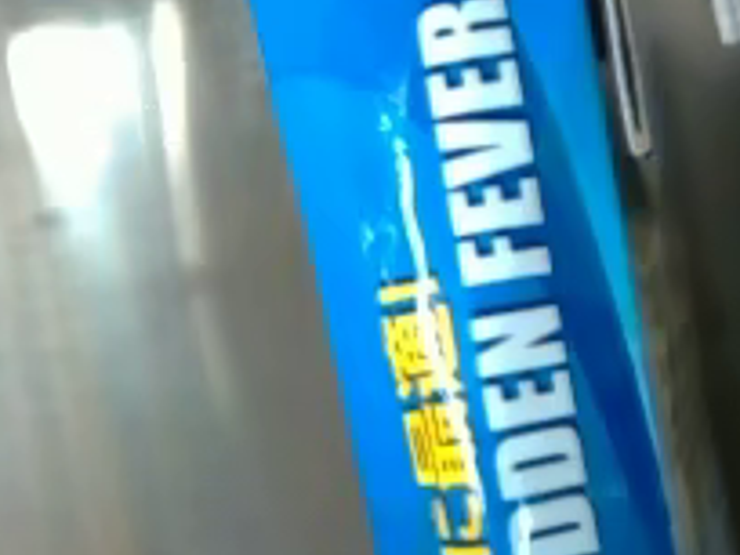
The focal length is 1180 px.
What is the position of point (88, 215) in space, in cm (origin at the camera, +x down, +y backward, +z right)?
(-1.0, -19.8, -4.6)

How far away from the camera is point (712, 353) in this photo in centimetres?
18.2

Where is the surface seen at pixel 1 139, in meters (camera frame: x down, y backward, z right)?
(-0.022, -0.200, -0.061)

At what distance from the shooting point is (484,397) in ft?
0.269

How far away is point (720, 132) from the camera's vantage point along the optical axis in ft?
0.597

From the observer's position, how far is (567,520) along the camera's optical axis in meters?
0.081

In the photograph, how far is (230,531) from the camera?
0.194 metres

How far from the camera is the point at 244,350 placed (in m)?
0.194

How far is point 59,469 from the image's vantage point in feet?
0.652

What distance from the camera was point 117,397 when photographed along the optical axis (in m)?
0.197

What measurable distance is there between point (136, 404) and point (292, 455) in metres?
0.028

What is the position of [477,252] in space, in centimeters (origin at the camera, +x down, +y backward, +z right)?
(-0.2, -8.2, 0.8)

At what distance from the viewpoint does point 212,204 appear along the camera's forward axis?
194 millimetres
